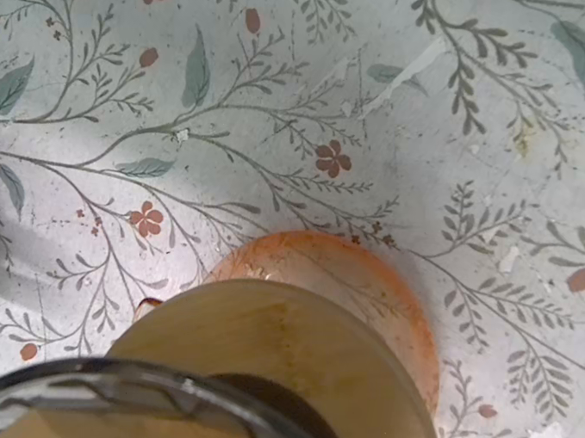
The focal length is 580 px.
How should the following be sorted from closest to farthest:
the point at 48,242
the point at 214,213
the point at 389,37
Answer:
the point at 389,37, the point at 214,213, the point at 48,242

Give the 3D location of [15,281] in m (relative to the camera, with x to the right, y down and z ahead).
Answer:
(-0.135, 0.028, 0.282)

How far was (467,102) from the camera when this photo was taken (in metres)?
0.218

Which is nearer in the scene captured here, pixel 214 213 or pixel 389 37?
pixel 389 37

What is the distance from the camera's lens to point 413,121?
224 mm

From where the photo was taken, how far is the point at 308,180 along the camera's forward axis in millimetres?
238

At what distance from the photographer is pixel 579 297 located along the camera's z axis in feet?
0.719

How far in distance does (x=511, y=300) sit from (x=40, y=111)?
218mm

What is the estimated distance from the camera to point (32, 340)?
0.934 feet

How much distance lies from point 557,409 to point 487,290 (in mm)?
50

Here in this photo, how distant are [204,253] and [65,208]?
7.1cm

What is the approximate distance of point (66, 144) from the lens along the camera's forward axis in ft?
0.867

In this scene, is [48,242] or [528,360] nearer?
[528,360]

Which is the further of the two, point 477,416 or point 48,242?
point 48,242

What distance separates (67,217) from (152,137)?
0.187ft

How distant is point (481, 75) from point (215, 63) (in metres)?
0.107

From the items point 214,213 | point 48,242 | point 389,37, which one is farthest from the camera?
point 48,242

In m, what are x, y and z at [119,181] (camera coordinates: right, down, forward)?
(-0.079, -0.016, 0.260)

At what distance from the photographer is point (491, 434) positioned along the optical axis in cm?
23.5

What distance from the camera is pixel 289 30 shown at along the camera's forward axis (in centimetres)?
23.1

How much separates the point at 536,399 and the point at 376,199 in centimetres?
9.5

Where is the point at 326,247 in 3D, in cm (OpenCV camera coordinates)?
(1.3, 1.0, 23.4)

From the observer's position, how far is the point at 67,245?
10.70 inches
